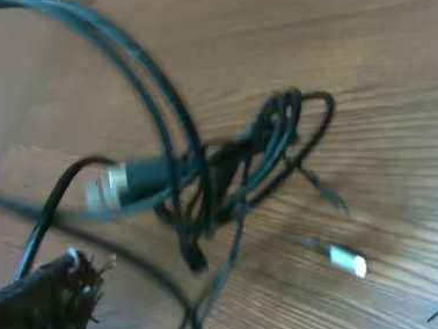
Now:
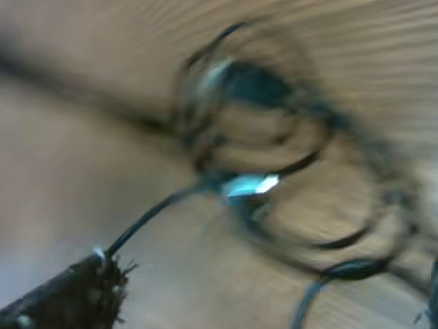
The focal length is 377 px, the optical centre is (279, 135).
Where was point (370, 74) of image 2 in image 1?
[336, 157]
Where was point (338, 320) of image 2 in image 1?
[309, 324]
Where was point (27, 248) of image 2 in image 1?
hidden
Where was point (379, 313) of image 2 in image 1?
[337, 315]
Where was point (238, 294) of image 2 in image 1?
[232, 314]
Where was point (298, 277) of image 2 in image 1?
[281, 296]
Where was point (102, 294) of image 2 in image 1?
on the gripper
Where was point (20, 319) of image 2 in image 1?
on the gripper
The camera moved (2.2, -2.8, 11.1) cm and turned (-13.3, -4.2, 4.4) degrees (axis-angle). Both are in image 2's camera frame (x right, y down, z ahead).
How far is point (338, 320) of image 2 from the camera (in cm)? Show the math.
Same point in image 1: (309, 324)
Lens distortion: small
Without the rotation = (309, 324) rotated by (13.3, 4.2, -4.4) degrees = (344, 222)
Parallax in y = 222 - 320 = -98 px
Pixels from centre = 222 - 135 = 87 px
Depth = (focal length * move down - pixels from centre * move ahead) / parallax = (377 * (-2.8) - 87 * 11.1) / (-98) = (-1055.6 - 965.7) / (-98) = -2021.3 / (-98) = 20.6 cm
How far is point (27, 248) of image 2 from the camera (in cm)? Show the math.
Same point in image 1: hidden, so can't triangulate
Depth: about 50.0 cm
